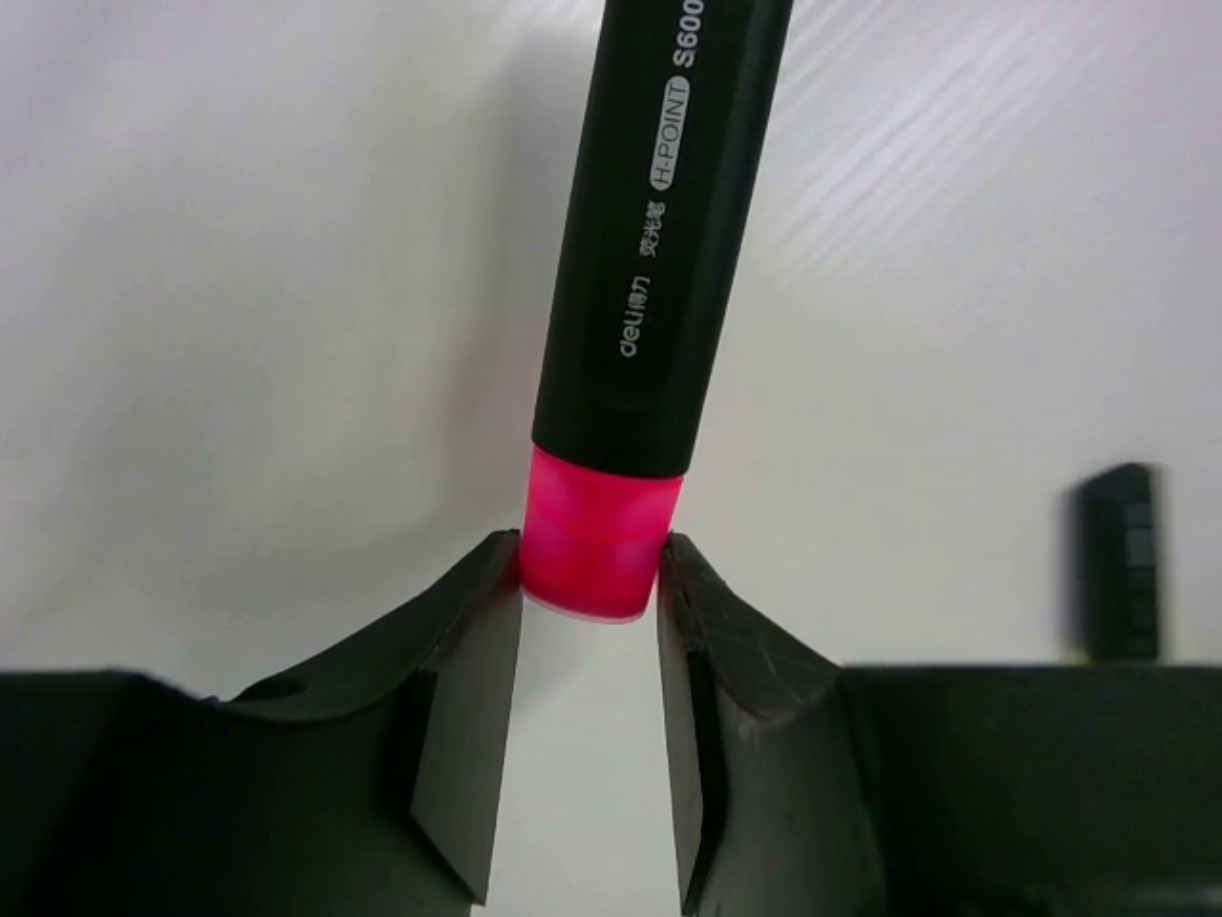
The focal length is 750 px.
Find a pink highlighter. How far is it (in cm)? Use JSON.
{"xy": [684, 67], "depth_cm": 10.1}
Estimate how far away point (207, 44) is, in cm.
12.7
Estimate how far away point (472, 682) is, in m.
0.109
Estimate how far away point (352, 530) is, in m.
0.172
